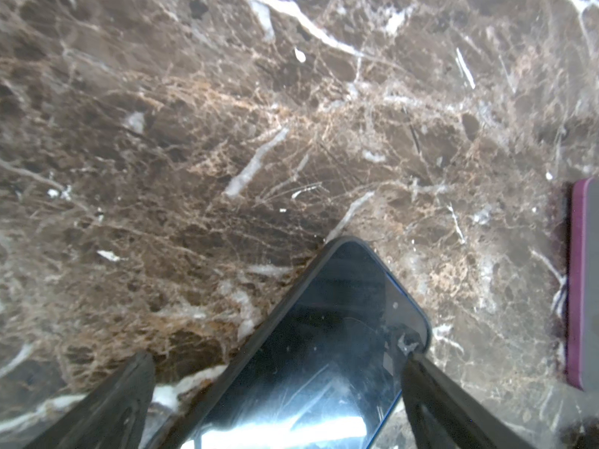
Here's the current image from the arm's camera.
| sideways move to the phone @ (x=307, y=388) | 1.5cm right. |
